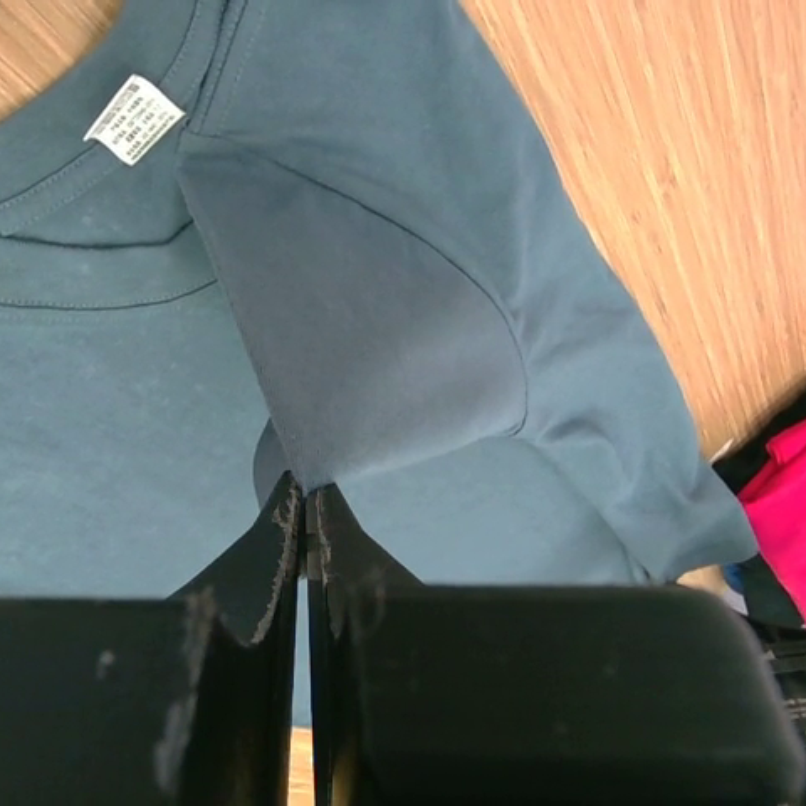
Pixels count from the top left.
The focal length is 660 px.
### Set the gripper width for the white care label at pixel column 140, row 116: how wide is it?
1. 0.2 inches
2. 0.5 inches
3. 1.0 inches
3.

### In terms of depth, which comes first from the camera: the white care label at pixel column 140, row 116 or the blue-grey cloth at pixel column 31, row 412?
1. the blue-grey cloth
2. the white care label
2.

